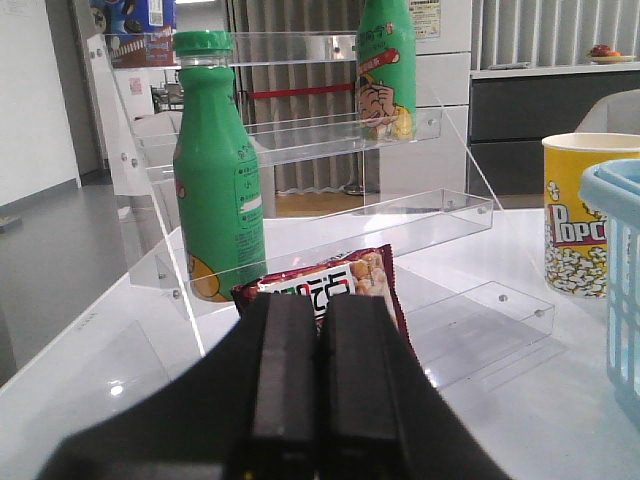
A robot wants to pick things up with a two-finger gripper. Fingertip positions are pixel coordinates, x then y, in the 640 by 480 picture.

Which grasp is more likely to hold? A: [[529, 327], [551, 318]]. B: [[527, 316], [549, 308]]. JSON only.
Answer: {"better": "A", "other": "misses"}

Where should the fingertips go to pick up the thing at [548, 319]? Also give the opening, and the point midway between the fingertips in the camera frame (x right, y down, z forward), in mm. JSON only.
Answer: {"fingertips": [[520, 330], [560, 315]], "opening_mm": 59, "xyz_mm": [232, 111, 521]}

